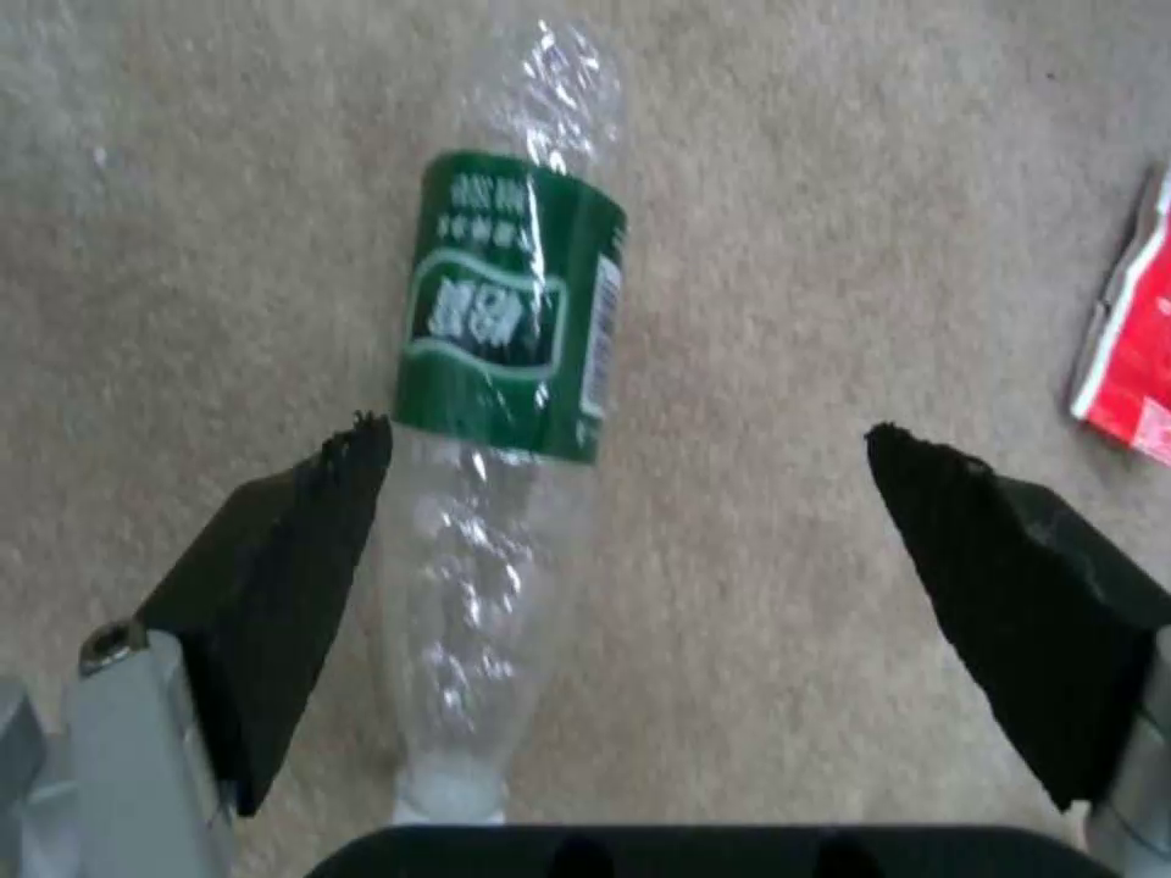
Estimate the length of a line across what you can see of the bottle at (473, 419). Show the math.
Real span ≈ 5.9 cm
Edges: (393, 410), (599, 435)
Apparent span = √((599 - 393)² + (435 - 410)²) = 208 px
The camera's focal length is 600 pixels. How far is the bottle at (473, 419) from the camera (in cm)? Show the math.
Depth = focal length · real span / apparent span = 600 · 5.9 / 208 = 17.0 cm
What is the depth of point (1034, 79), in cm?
34.1
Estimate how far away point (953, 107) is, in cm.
31.3
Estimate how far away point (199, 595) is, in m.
0.07
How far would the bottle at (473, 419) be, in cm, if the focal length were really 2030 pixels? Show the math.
Depth = focal length · real span / apparent span = 2030 · 5.9 / 208 = 57.6 cm
